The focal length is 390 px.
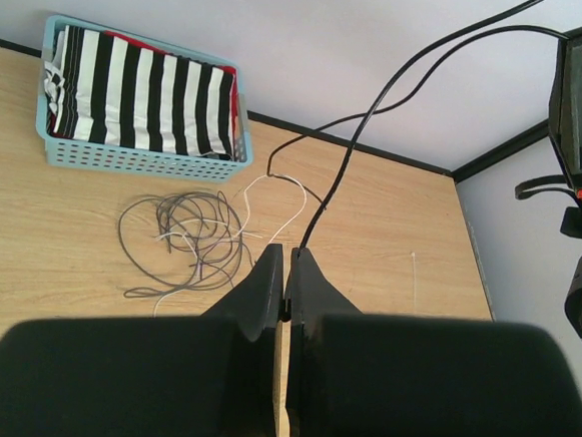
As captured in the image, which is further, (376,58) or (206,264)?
(376,58)

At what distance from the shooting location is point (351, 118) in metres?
0.852

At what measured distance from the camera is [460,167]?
3.618 feet

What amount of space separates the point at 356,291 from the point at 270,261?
641 millimetres

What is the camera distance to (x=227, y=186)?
26.75 inches

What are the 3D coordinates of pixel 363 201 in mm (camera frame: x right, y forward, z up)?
(155, 844, 36)

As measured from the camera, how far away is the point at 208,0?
1.853ft

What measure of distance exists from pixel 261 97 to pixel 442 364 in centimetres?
78.3

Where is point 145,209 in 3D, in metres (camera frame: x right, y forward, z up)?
(-0.218, 0.587, 0.013)

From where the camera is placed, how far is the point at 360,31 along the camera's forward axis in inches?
25.21

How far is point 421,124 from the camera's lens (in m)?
0.899

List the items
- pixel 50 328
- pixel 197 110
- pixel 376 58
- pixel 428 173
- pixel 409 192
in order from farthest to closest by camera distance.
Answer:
1. pixel 428 173
2. pixel 409 192
3. pixel 376 58
4. pixel 197 110
5. pixel 50 328

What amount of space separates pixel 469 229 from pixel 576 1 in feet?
1.787

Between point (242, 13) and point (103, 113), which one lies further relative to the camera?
point (242, 13)

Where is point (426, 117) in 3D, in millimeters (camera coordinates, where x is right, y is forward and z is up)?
(303, 876, 226)

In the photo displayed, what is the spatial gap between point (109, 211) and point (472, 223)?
0.909m

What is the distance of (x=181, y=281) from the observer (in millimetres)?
574

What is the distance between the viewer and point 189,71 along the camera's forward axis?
2.044ft

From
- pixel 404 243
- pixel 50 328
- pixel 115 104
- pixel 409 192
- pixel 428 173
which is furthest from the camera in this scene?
pixel 428 173

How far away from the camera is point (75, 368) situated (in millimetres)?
32

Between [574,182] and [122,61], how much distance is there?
0.579m

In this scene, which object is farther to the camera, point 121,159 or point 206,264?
point 206,264

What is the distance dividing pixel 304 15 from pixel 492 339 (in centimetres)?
65.6
